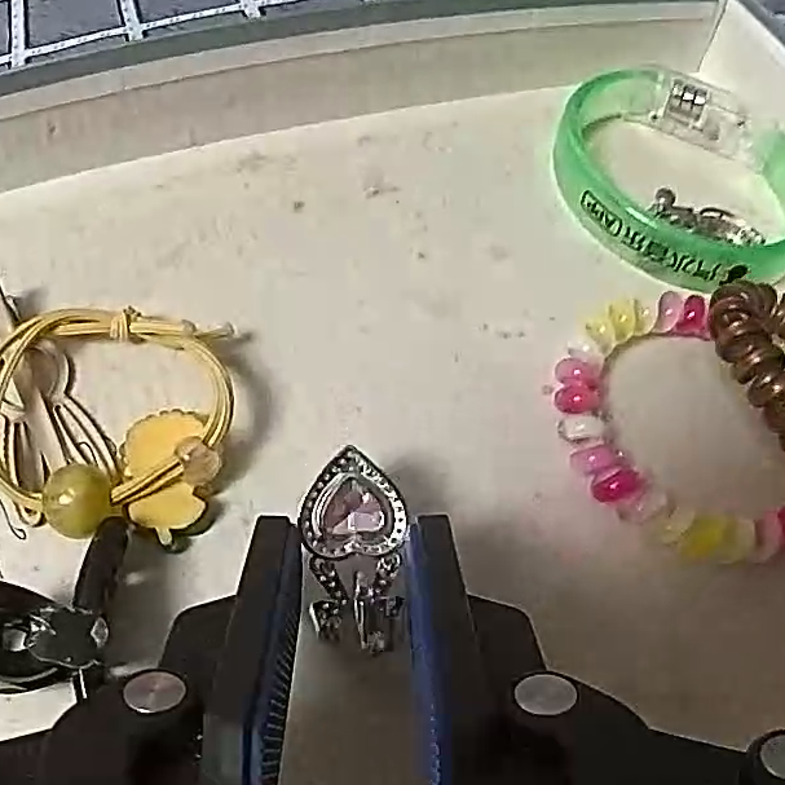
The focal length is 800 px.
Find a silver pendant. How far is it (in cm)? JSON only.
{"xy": [351, 523], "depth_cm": 13.5}
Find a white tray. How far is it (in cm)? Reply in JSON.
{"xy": [351, 195], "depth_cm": 19.1}
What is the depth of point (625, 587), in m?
0.14
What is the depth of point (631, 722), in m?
0.07
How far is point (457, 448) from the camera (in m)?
0.15
